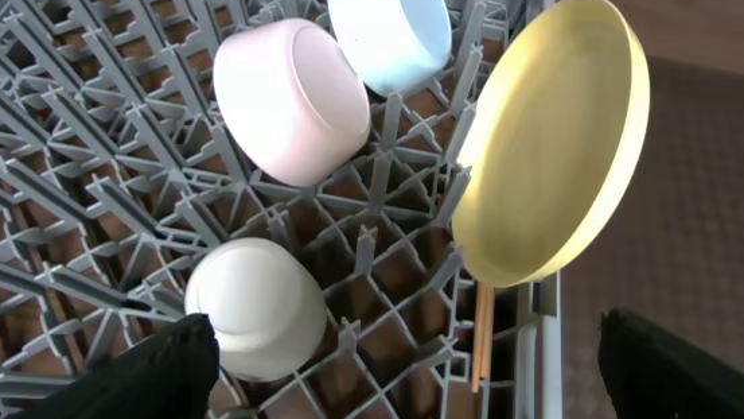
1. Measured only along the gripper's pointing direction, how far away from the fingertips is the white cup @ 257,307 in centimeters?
9.0
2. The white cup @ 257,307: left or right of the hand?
left
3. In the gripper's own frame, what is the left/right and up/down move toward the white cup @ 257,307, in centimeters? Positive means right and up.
[-6.9, -7.5]
